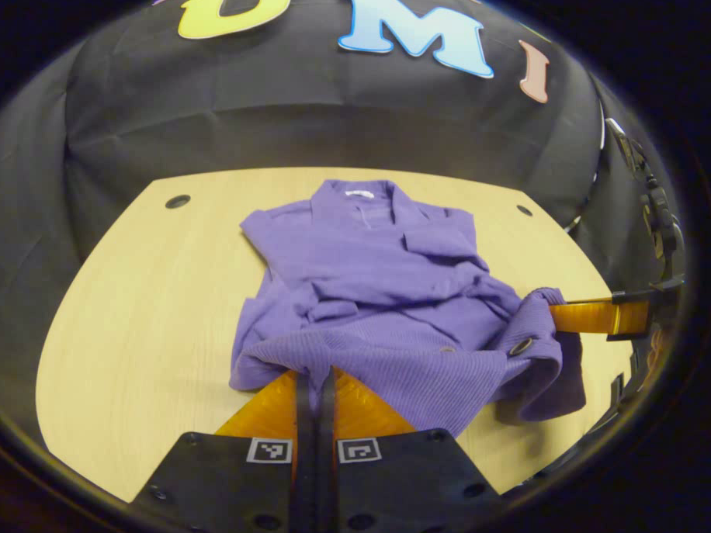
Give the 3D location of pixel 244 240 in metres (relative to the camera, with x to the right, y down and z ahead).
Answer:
(-0.166, -0.046, 0.346)

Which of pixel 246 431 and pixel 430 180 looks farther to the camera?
pixel 430 180

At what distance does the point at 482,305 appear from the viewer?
292 mm

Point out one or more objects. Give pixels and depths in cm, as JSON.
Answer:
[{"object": "purple ribbed button-front garment", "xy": [361, 262], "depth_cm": 28.6}]

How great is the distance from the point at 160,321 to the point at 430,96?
73.5 centimetres

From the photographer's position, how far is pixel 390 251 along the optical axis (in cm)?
31.0

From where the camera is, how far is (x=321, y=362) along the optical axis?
14.2 centimetres

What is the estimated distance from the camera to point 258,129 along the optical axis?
478 millimetres

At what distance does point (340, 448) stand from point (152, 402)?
0.747ft

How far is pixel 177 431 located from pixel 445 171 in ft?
2.682

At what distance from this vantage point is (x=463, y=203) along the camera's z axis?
537 mm

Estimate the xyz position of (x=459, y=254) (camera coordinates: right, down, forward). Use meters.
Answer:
(0.133, -0.017, 0.298)

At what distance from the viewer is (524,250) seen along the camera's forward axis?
16.93 inches

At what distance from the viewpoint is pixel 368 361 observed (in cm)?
15.2

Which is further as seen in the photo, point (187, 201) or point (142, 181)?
point (142, 181)

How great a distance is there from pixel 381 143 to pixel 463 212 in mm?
298

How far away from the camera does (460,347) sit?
0.243 m

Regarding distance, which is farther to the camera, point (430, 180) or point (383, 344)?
point (430, 180)
